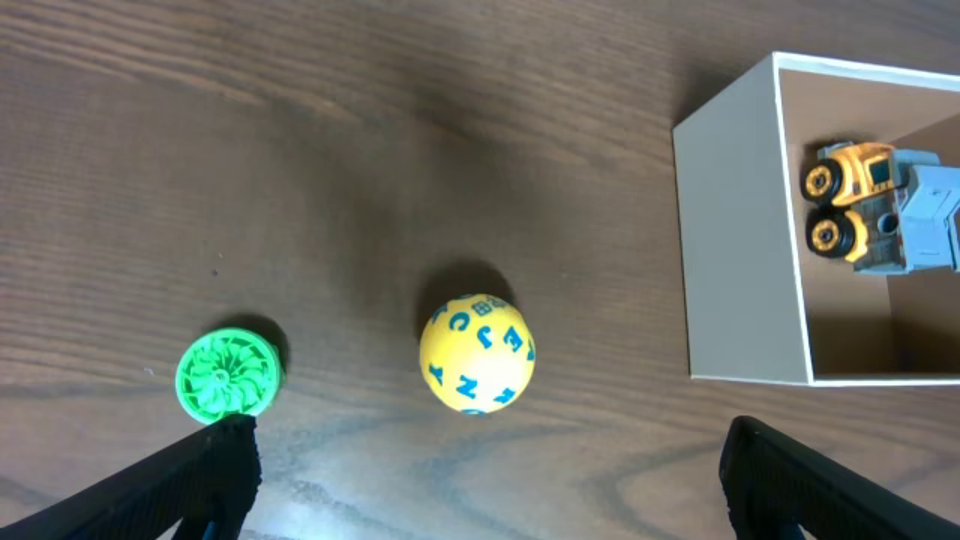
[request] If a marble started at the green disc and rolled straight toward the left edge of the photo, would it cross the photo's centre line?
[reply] No.
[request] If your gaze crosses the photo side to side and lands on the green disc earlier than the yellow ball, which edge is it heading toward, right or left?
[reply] Right.
